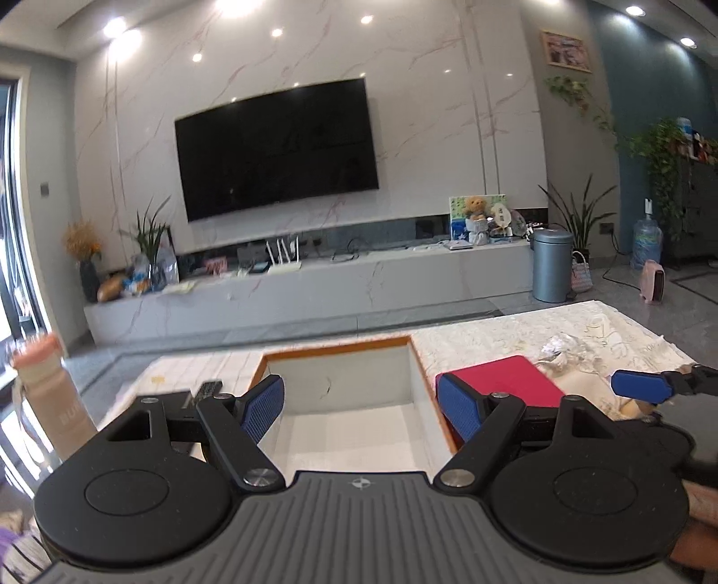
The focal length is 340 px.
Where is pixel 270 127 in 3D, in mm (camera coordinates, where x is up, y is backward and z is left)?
(965, -1663, 508)

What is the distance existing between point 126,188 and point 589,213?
3129 millimetres

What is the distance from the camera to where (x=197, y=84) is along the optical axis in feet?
5.30

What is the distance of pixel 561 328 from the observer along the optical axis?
25.05 inches

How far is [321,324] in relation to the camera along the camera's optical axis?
183.8 cm

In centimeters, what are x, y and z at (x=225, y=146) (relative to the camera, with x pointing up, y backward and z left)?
(88.4, -168.3, 78.5)

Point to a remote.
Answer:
[208,388]

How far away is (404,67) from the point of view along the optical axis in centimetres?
165.3

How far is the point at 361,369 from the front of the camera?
0.47 m

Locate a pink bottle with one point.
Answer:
[45, 395]

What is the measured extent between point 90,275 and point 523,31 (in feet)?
11.39

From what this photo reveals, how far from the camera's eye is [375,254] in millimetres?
1909

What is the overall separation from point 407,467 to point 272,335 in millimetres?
1493

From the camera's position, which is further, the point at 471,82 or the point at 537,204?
the point at 537,204

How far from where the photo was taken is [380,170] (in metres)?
1.87

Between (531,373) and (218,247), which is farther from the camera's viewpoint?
(218,247)

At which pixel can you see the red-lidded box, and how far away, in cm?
(498, 382), 32.9 cm

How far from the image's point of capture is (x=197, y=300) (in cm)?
183.4

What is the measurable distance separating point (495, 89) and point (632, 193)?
1.40m
